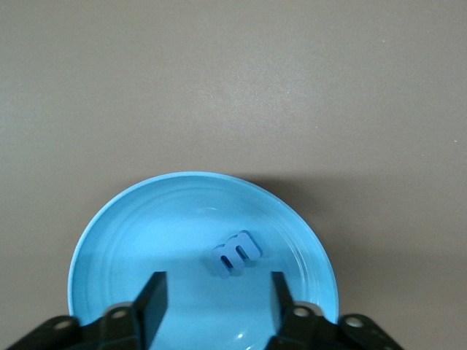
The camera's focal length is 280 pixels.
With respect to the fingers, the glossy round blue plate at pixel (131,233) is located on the left.
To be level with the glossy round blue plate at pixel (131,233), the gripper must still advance 5.2 cm.
